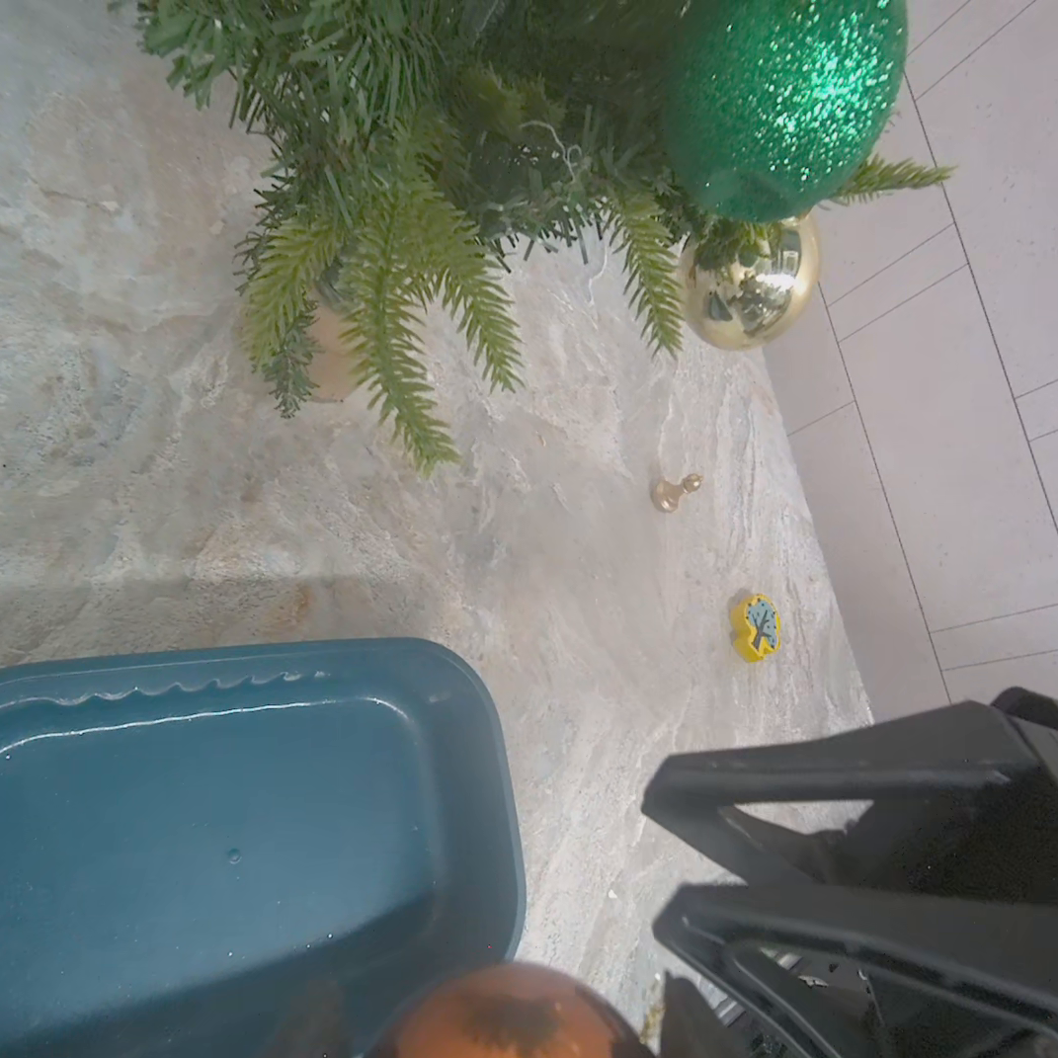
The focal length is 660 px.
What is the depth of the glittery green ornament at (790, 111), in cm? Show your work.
Actual size: about 5.4 cm
Edge pixels: (665, 111), (888, 111)
Size in the image = 888 - 665 = 223 px
Distance = focal length * actual size / size in the image = 660 * 5.4 / 223 = 16.0 cm
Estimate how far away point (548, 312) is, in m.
0.516
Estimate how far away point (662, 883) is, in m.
0.465
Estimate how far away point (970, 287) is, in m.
0.592
